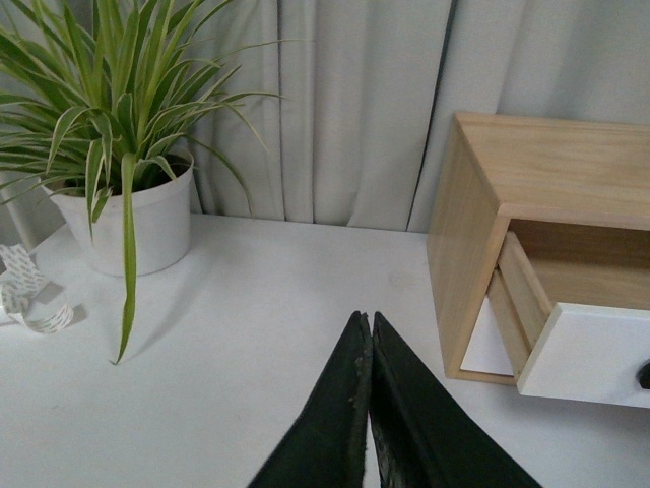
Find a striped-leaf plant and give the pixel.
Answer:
(113, 92)

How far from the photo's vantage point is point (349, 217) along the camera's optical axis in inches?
26.55

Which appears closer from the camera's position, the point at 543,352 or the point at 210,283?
the point at 543,352

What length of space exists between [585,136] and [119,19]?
0.539 m

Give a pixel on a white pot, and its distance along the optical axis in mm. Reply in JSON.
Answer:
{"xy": [142, 223], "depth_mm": 502}

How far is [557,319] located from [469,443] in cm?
20.4

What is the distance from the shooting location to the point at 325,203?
2.191 feet

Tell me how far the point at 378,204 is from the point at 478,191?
0.902 feet

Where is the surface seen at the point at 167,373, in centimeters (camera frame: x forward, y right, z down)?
(42.5, -16.7, 13.1)

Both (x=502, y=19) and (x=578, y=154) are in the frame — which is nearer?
(x=578, y=154)

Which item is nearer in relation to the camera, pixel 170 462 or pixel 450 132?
pixel 170 462

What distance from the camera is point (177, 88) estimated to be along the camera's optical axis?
495 mm

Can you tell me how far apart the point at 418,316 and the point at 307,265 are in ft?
0.577

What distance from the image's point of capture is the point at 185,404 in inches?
15.66

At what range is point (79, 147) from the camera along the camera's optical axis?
0.435 meters

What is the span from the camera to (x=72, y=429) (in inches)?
14.59

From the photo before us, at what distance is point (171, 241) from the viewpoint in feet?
1.809

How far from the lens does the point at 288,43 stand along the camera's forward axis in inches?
20.07

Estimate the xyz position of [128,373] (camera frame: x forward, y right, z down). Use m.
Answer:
(0.422, -0.206, 0.130)

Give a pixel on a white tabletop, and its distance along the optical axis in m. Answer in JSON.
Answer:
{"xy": [235, 336], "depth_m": 0.475}
